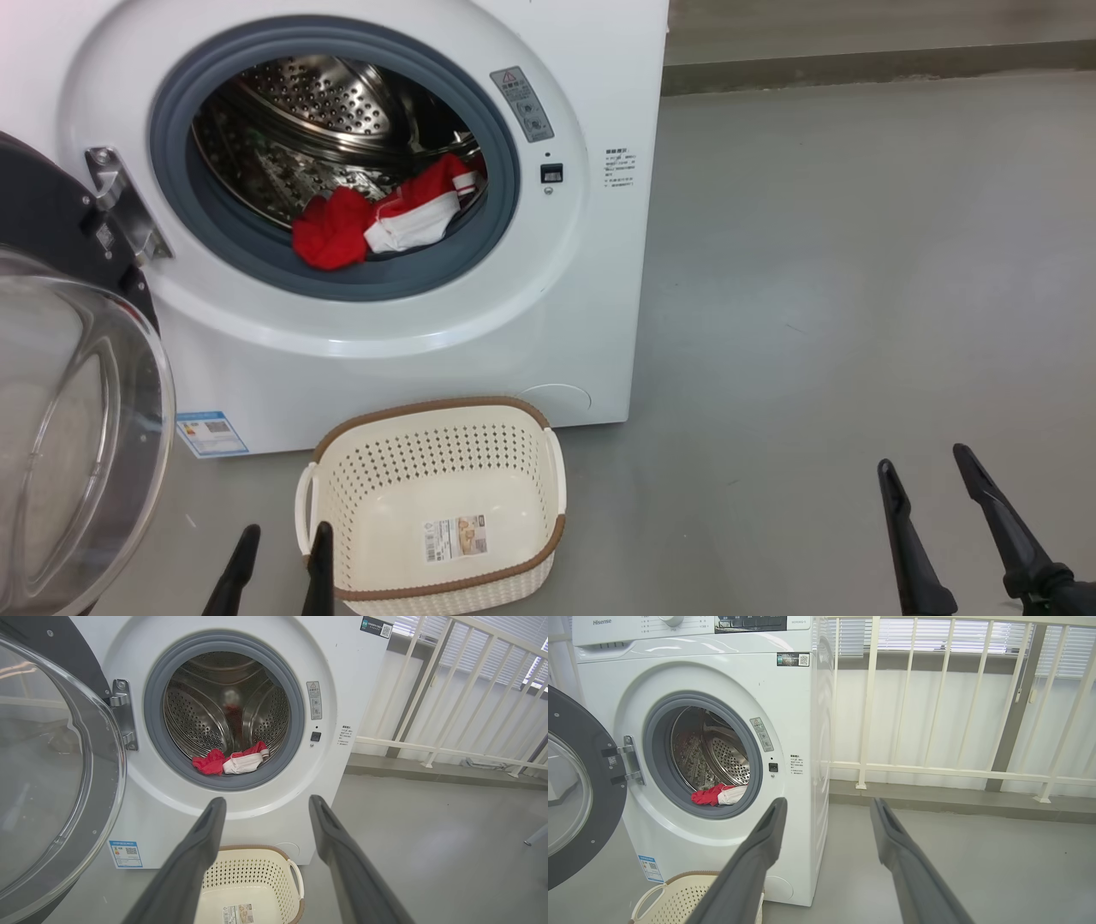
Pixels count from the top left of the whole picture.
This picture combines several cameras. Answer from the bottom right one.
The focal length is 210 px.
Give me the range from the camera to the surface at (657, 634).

around 44.2 cm

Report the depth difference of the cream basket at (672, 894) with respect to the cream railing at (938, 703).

around -61.4 cm

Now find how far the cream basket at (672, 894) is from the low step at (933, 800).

around 127.9 cm

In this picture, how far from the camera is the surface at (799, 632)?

around 39.9 cm

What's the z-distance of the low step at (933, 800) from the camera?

around 122.4 cm

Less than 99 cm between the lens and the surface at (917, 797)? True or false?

false

